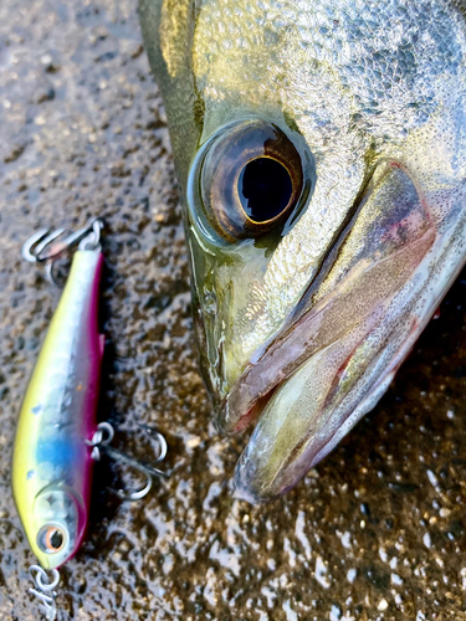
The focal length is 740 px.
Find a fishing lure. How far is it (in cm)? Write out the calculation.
Position in the image: (65, 416)
Edges: (50, 617), (80, 230)
Span in pixels = √((80 − 50)² + (617 − 230)²) = 388 px
Physical span ≈ 8.3 cm
Depth = focal length × physical span ÷ span in pixels = 740 × 8.3 ÷ 388 = 15.8 cm
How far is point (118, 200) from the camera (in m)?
0.180
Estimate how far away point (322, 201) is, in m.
0.119
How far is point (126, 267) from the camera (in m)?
0.177
